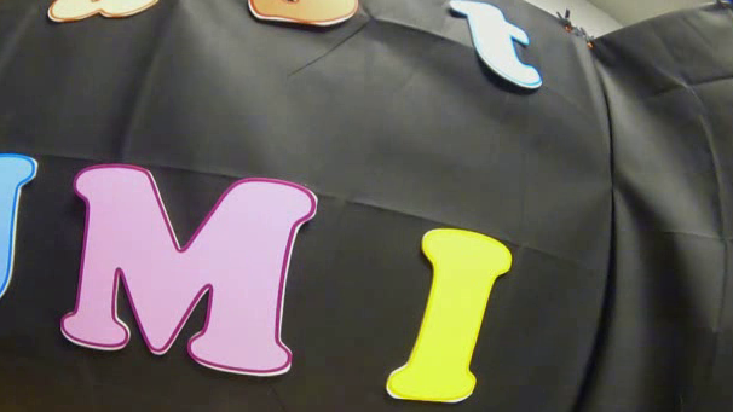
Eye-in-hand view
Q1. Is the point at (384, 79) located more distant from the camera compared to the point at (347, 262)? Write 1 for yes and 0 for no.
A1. 1

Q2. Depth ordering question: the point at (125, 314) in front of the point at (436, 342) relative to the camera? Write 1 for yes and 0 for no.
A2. 1

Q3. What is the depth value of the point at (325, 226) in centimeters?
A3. 54.0

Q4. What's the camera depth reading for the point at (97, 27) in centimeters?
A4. 51.3

